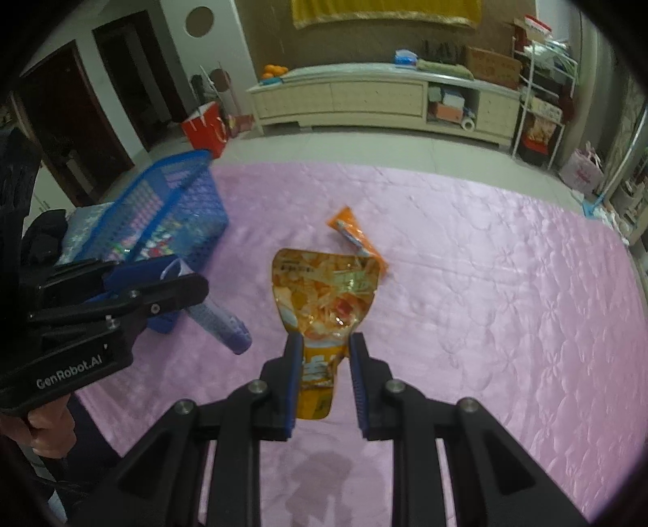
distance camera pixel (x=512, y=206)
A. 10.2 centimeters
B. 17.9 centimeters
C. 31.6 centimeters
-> C
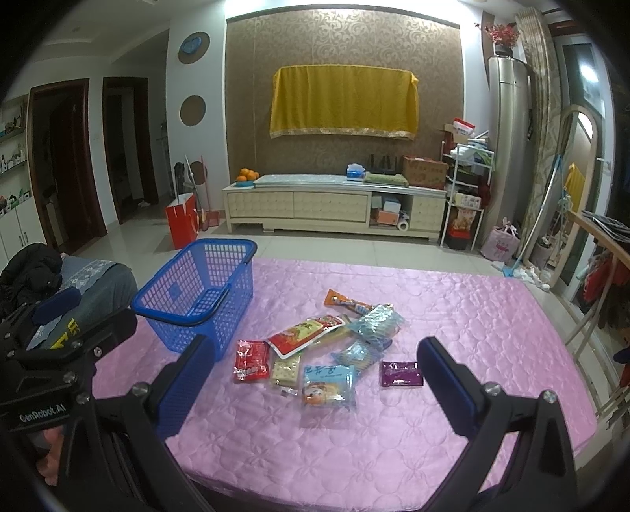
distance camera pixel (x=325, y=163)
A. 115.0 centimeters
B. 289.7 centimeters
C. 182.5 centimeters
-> C
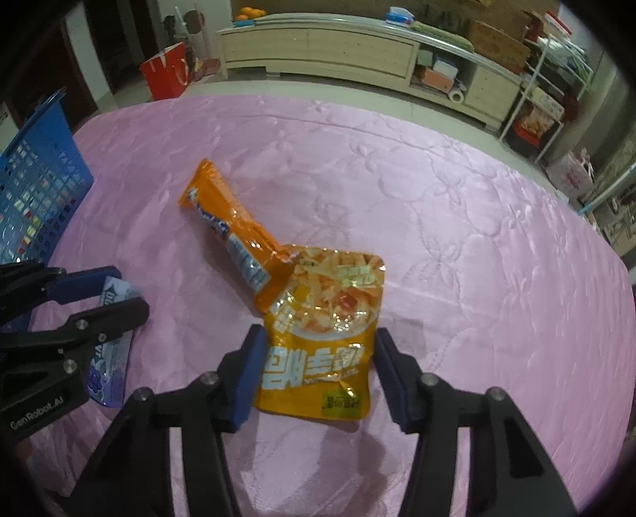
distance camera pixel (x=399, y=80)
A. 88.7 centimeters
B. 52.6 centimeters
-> A
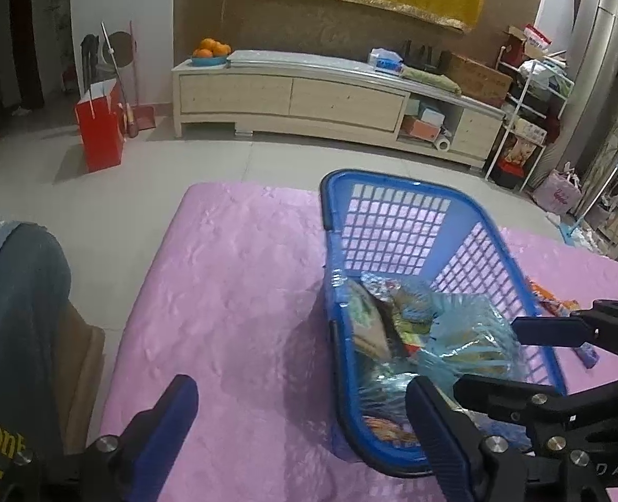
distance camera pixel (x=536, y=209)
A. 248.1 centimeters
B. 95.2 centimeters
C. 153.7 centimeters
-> C
